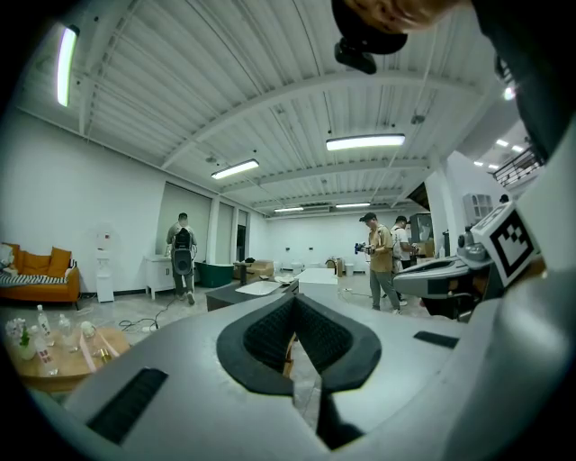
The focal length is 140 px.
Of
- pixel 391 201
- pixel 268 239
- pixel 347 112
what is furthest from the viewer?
pixel 268 239

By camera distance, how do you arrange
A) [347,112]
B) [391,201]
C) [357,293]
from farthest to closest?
[391,201] > [357,293] > [347,112]

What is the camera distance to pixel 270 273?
4058 mm

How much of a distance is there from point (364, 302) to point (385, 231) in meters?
1.495

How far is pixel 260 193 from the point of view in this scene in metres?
4.332

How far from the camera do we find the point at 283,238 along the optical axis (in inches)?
223.19

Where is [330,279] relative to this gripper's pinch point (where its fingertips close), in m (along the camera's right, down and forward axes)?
(0.626, 0.778, 1.966)

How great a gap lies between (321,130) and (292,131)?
1.500 feet

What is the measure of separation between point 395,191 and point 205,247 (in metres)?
5.953

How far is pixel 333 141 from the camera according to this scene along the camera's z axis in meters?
1.656

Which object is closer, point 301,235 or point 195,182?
point 195,182

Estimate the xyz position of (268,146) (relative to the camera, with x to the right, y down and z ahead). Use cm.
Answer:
(-40.6, -146.0, 219.0)

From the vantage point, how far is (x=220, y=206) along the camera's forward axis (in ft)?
13.565

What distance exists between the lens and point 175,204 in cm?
269.6

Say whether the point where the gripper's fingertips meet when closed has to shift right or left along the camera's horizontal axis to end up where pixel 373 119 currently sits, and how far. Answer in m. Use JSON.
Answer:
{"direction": "right", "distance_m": 1.155}

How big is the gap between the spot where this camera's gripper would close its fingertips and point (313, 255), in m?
5.364

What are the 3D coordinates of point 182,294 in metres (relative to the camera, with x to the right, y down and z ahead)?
(-2.101, 1.285, 2.048)

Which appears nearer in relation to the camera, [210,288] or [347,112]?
[347,112]

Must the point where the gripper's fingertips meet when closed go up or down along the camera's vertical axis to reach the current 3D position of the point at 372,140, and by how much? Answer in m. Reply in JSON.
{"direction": "up", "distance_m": 1.265}

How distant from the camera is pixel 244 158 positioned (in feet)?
8.161

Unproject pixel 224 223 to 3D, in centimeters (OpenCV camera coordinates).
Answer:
(-226.5, -15.3, 433.1)

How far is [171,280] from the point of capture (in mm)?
2092

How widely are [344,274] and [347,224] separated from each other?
1.952 m

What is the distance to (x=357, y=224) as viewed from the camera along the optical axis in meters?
5.004

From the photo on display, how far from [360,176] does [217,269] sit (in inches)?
170.43

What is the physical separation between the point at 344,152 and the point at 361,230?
3.514 meters
